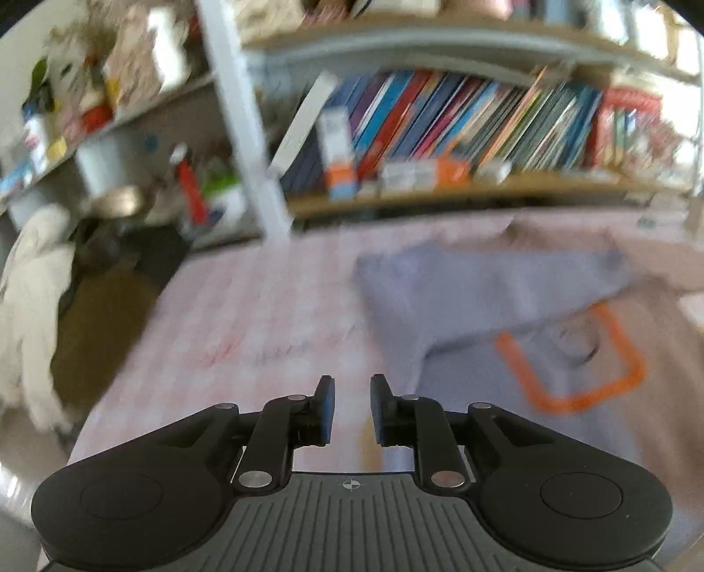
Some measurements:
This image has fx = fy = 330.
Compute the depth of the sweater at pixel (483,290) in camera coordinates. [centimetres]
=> 34.1 centimetres.
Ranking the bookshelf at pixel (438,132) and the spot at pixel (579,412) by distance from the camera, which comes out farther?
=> The bookshelf at pixel (438,132).
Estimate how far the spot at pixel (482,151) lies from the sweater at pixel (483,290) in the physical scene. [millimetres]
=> 329 millimetres.
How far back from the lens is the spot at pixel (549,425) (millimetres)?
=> 209 millimetres.
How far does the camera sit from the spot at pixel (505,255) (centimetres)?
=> 38.8 centimetres.
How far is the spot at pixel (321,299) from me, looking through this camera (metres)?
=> 0.390 metres.
